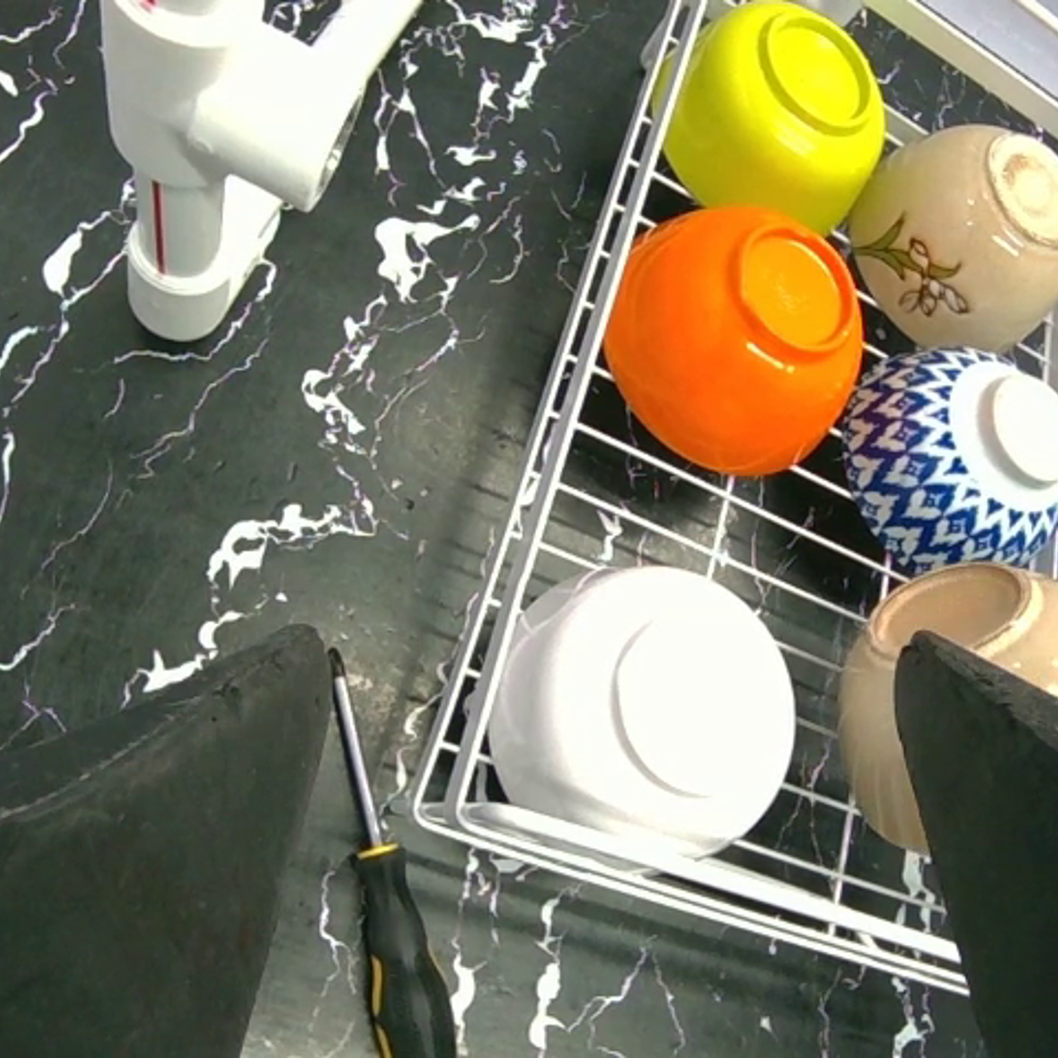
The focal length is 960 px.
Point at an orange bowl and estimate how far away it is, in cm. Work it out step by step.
Pixel: (735, 318)
Edges: (693, 460), (778, 215)
Apparent span = √((778 − 693)² + (460 − 215)²) = 259 px
Physical span ≈ 9.9 cm
Distance from the camera = focal length × physical span / apparent span = 960 × 9.9 / 259 = 36.7 cm
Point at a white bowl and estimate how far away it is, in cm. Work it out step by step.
Pixel: (644, 715)
Edges: (612, 834), (687, 571)
Apparent span = √((687 − 612)² + (834 − 571)²) = 273 px
Physical span ≈ 9.0 cm
Distance from the camera = focal length × physical span / apparent span = 960 × 9.0 / 273 = 31.6 cm
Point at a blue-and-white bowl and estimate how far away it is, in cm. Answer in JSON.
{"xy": [955, 424], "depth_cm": 39.7}
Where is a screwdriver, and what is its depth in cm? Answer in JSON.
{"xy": [411, 1008], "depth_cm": 31.3}
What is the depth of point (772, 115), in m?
0.396
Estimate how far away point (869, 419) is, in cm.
41.9
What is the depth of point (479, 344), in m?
0.413
